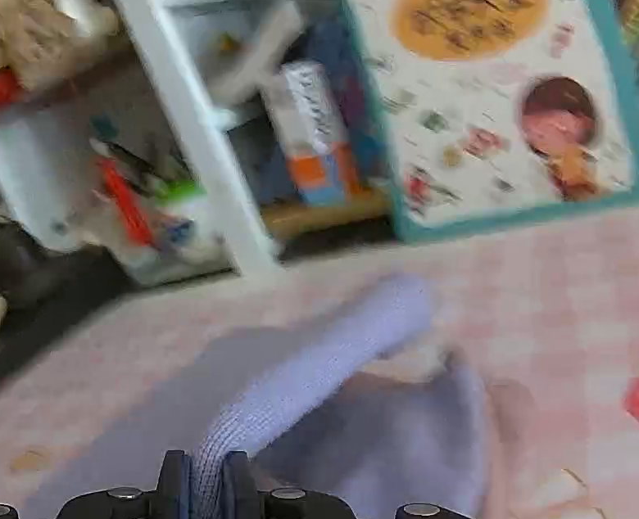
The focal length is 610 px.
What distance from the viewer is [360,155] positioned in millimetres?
641

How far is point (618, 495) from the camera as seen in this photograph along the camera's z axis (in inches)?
7.99

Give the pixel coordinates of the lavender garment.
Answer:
(303,381)

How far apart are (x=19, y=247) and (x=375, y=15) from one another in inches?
18.34

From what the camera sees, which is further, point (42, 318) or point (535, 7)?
point (42, 318)

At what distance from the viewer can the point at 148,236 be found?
727mm

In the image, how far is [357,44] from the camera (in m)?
0.548

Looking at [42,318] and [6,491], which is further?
[42,318]

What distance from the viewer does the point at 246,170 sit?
25.56 inches

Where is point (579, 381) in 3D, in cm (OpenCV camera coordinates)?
(13.2, 5.7, 28.1)

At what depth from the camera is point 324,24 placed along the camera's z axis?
60.8cm

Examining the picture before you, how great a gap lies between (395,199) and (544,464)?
0.350m

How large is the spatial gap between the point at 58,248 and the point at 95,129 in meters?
0.286

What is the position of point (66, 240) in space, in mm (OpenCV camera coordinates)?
(-371, -33, 849)

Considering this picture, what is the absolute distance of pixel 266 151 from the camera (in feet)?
2.256

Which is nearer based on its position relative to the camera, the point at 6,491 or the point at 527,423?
the point at 527,423

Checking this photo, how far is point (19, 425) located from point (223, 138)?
1.130ft

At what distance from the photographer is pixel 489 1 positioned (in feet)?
1.603
